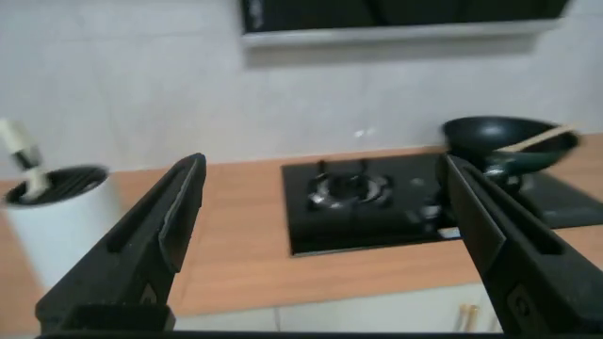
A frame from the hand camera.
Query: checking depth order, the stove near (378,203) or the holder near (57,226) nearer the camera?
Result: holder
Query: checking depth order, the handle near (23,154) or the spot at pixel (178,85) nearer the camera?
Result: handle near (23,154)
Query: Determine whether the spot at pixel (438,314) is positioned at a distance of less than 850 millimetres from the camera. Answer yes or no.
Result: yes
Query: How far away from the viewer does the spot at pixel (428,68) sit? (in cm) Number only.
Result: 96.2
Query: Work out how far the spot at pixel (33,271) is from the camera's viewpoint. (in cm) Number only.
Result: 59.8
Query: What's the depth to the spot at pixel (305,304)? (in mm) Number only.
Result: 521
